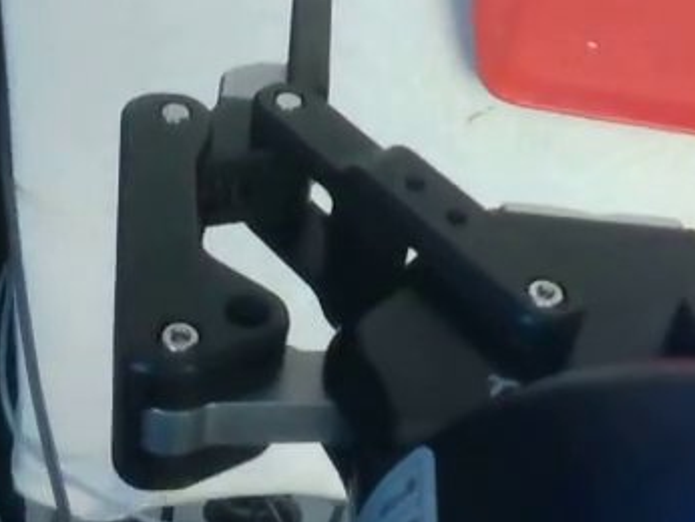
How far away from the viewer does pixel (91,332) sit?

73.7 centimetres.

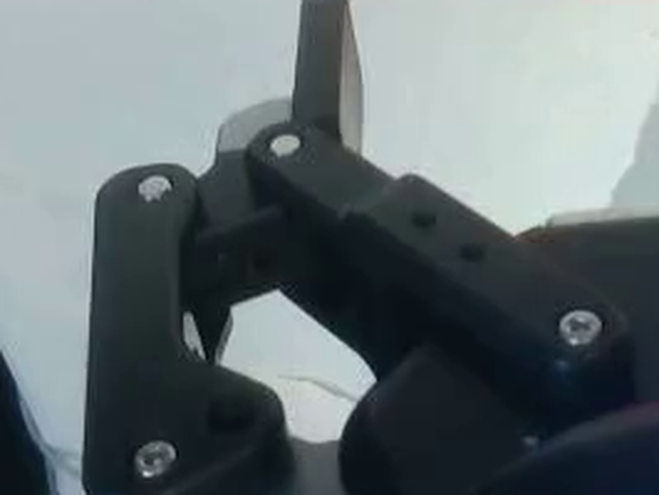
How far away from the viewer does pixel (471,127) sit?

72.1 centimetres.

